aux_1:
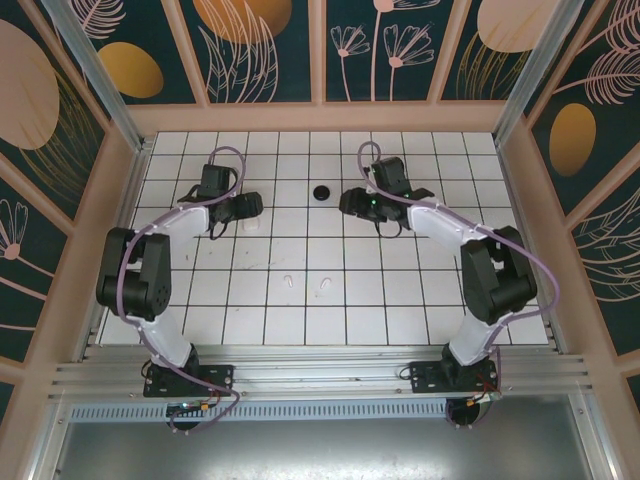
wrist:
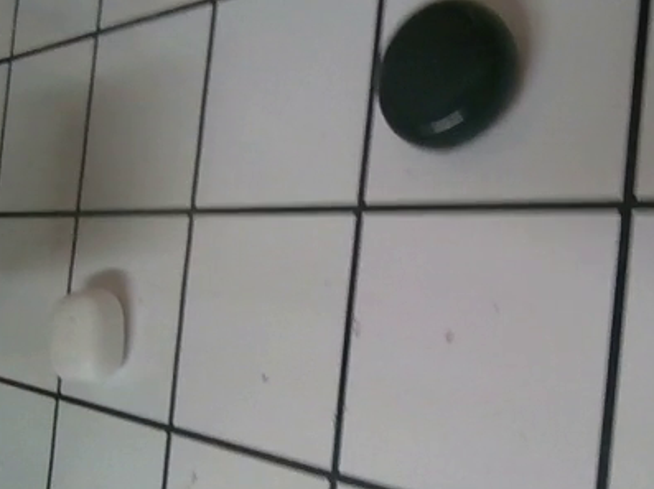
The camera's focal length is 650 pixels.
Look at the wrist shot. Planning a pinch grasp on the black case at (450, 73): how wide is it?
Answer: 4.9 cm
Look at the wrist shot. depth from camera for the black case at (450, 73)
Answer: 20.3 cm
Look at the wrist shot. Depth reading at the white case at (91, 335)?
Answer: 31.7 cm
